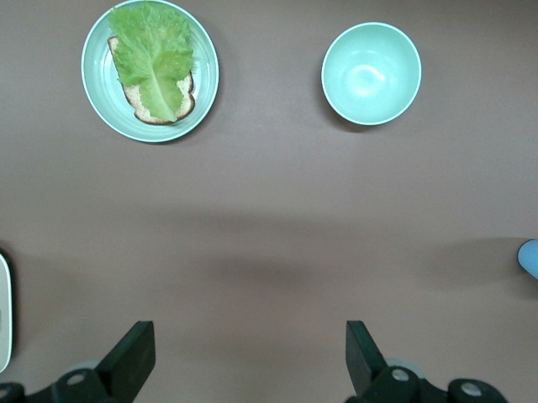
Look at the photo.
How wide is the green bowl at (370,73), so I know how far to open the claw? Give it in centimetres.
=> 13.6 centimetres
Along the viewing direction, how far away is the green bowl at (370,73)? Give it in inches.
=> 18.9 inches
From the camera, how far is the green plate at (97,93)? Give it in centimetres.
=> 48.0 centimetres
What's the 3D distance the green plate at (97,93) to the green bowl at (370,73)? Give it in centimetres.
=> 40.6 centimetres
